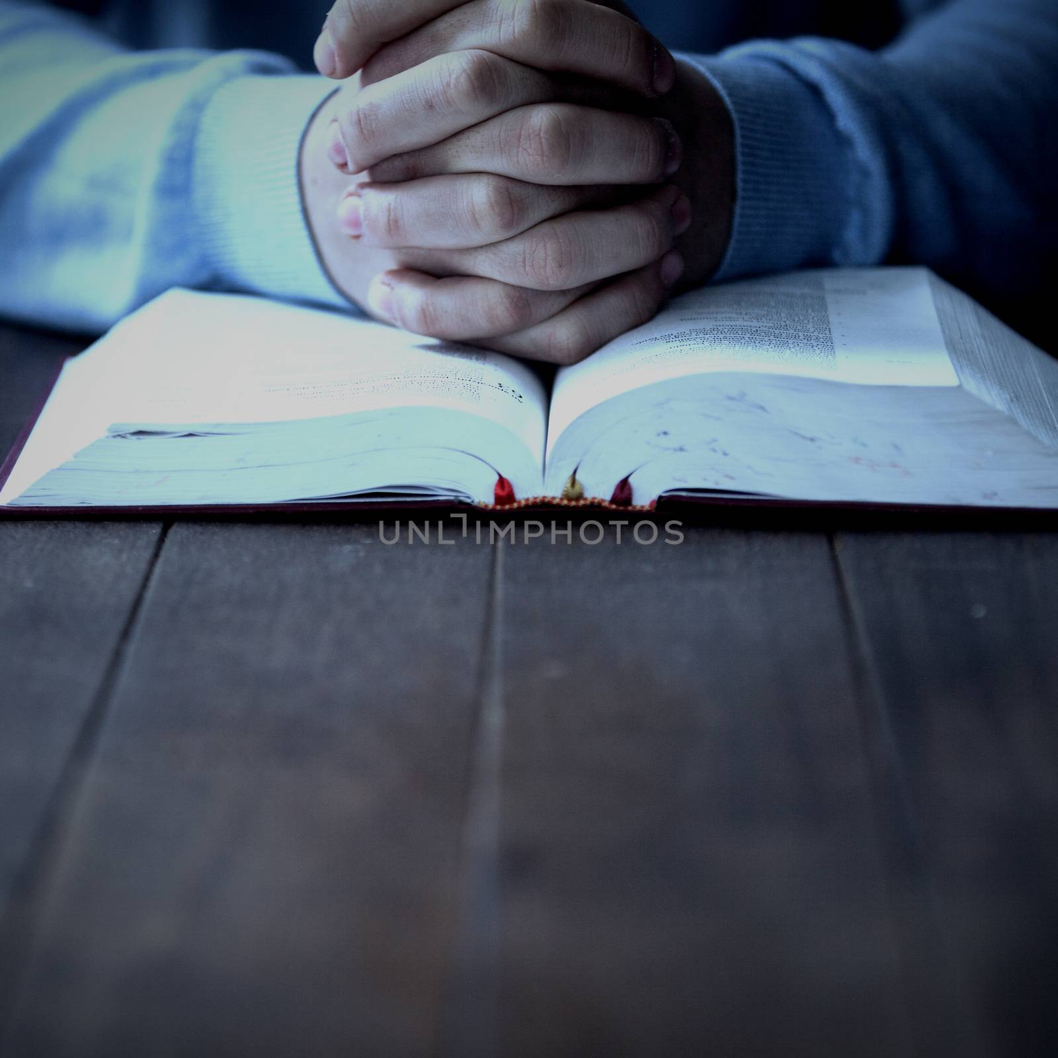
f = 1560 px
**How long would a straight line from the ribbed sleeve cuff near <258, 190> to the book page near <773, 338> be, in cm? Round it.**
20 cm

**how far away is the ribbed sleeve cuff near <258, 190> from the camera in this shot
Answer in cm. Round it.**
56 cm

